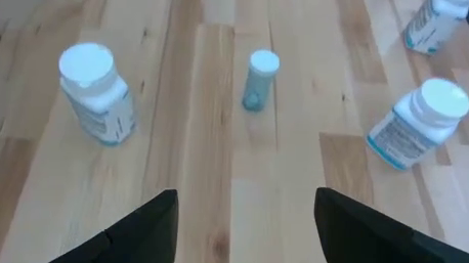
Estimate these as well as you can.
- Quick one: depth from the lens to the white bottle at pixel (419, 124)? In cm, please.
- approximately 26.9 cm
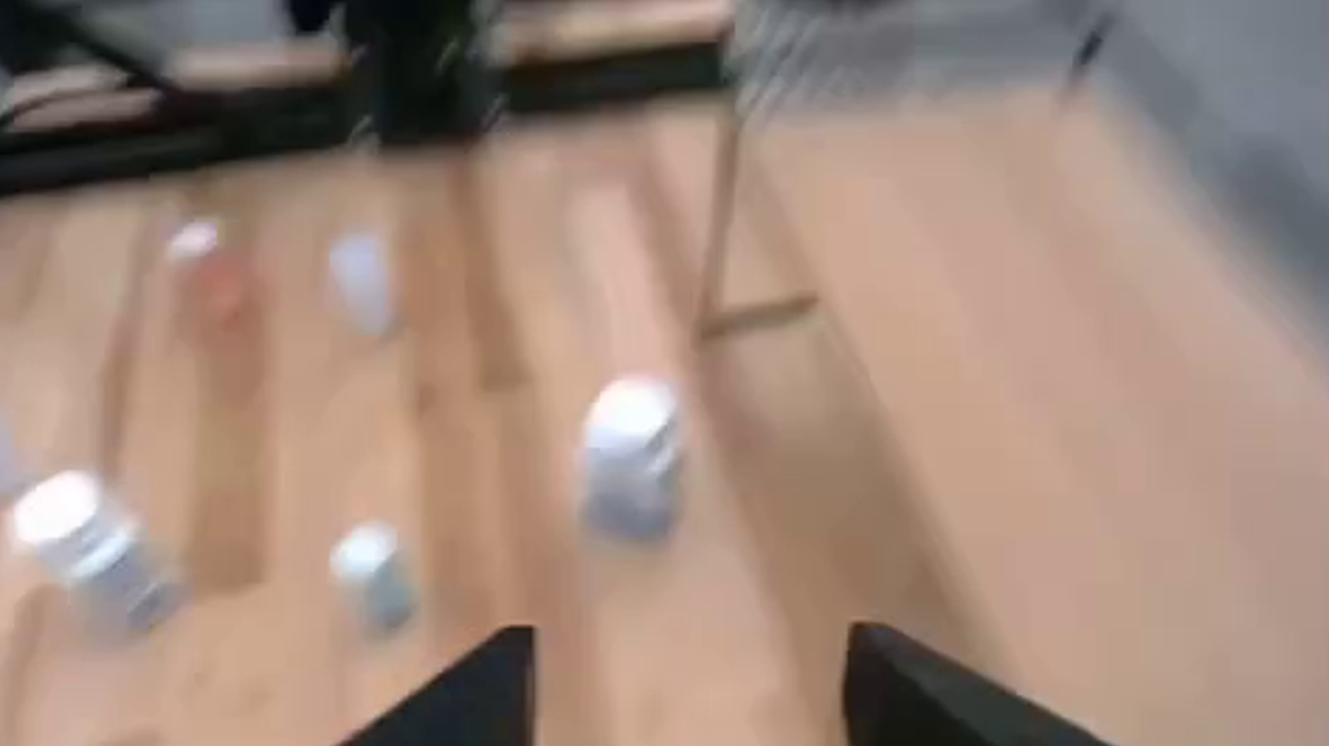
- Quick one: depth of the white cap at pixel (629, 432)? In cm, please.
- approximately 44.7 cm
